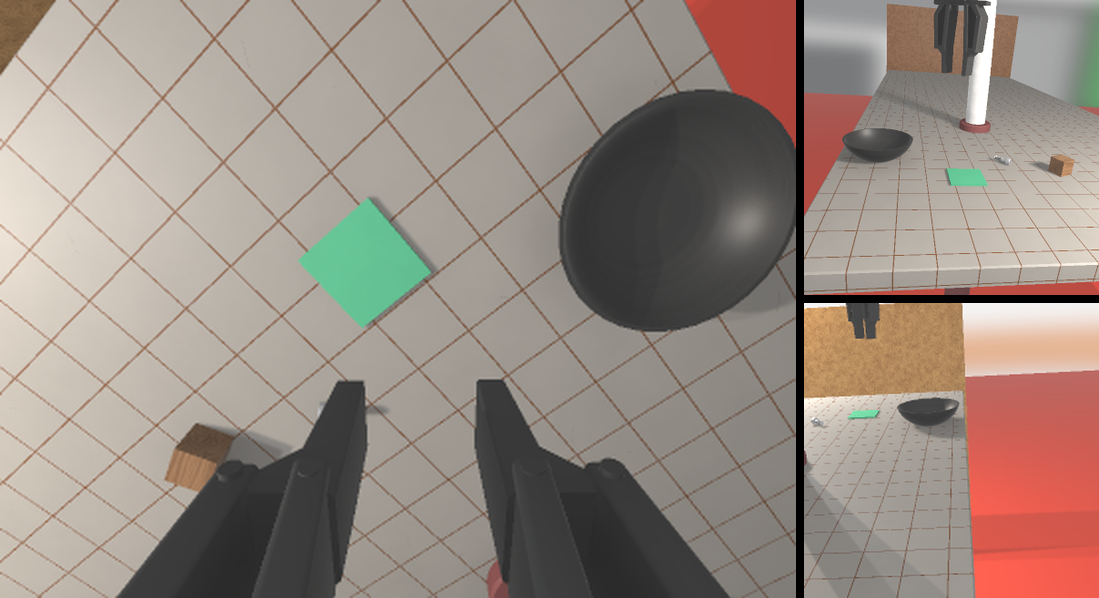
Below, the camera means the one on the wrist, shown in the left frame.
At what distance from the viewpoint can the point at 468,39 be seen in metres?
0.25

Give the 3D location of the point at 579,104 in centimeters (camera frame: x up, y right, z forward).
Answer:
(11.9, 11.2, 26.0)

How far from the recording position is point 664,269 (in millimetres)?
282

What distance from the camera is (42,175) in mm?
291

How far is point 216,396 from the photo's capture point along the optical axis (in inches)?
13.30

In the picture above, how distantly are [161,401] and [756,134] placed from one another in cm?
44.0

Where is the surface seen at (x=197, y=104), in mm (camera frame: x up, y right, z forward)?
(119, -123, 272)

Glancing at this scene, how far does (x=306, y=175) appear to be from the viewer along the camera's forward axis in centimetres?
28.2

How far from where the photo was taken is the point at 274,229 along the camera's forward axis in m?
0.29

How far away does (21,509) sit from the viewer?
15.09 inches

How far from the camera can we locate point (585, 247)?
278 millimetres

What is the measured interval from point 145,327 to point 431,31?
11.03 inches

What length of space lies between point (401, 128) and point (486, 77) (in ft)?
0.19

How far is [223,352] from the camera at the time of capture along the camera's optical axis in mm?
325

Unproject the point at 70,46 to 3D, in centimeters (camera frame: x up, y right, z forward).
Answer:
(14.9, -19.3, 26.6)
